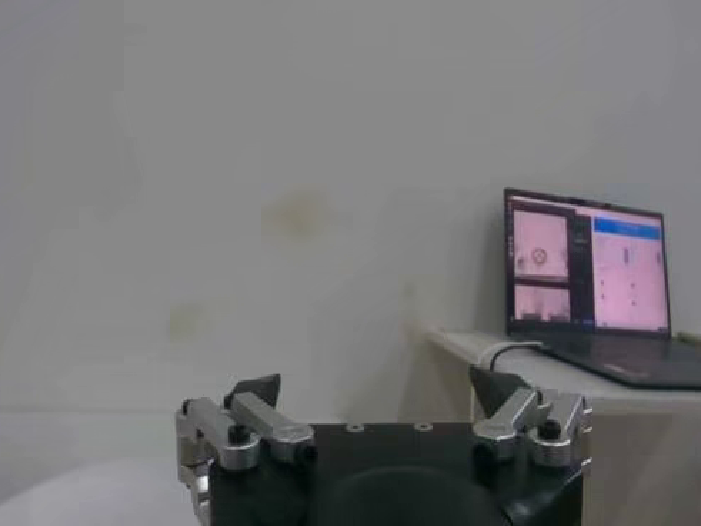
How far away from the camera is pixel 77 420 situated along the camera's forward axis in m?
0.653

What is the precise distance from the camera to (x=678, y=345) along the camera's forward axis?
0.793 m

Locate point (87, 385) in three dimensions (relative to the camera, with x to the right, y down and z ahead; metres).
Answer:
(-0.391, 0.182, 0.697)

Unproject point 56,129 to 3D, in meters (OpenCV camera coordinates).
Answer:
(-0.419, -0.190, 0.673)

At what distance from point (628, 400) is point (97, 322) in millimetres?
704

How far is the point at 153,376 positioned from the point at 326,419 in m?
0.286

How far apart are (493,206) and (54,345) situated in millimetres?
745

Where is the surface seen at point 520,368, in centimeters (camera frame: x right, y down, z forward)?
(20.9, 12.9, 57.2)

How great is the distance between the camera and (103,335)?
69.9 centimetres

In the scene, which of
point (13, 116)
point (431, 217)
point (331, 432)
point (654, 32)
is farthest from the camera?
point (654, 32)

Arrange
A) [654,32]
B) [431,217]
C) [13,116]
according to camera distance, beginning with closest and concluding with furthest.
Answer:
[13,116], [431,217], [654,32]

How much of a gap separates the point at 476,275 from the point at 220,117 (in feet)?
1.666

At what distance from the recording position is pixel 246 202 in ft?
2.435

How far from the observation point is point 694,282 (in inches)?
38.72

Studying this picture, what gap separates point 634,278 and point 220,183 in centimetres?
75.1

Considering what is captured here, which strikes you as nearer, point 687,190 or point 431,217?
point 431,217

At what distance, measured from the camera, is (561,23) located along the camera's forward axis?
87.2 centimetres

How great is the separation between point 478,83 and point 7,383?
88.6 centimetres

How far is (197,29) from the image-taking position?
71.2 cm

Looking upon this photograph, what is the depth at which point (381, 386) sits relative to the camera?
816mm

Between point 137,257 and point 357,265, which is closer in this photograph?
point 137,257

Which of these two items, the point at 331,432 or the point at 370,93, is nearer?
the point at 331,432

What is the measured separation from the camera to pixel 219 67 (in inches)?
28.45
